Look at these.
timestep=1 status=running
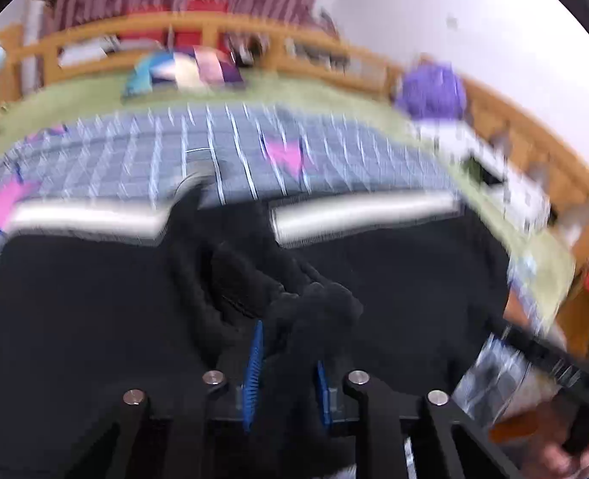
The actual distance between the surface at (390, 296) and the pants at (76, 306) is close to 288 mm.
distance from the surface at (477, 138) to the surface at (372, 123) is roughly 618 mm
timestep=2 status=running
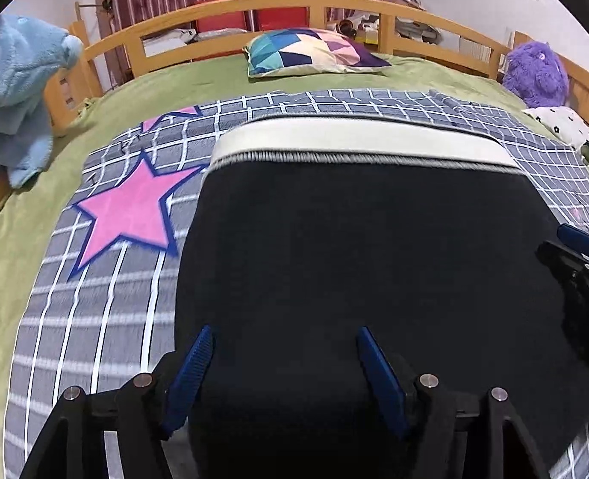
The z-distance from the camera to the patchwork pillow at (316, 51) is 530 mm.
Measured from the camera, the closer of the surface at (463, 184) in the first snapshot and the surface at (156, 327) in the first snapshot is the surface at (156, 327) in the first snapshot.
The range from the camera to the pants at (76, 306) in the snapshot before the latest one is 150 mm.
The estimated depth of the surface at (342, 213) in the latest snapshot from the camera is 139 mm.
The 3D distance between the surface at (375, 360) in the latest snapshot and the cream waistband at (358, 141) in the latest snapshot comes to 132 mm.
